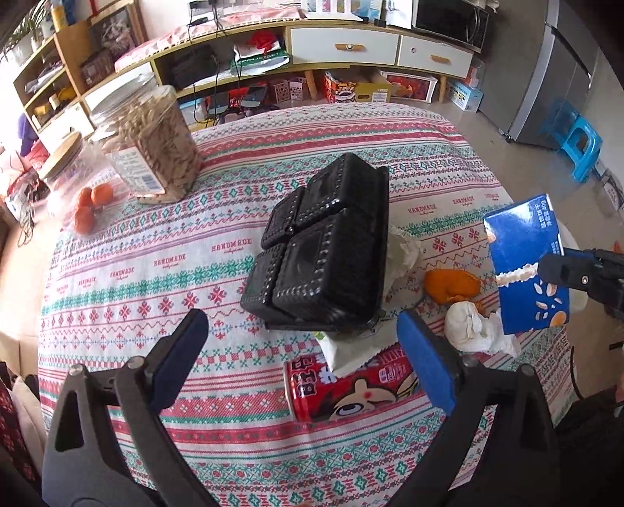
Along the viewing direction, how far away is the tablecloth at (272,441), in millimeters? 137 millimeters, roughly.
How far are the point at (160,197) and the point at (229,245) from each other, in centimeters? About 11.9 centimeters, straight-line.
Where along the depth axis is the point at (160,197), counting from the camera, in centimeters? Maybe 25.0 centimeters.
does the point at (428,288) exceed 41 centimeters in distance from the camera no
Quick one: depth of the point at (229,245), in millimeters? That's 225 millimeters.
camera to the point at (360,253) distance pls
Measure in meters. Somewhere near 0.117 meters.
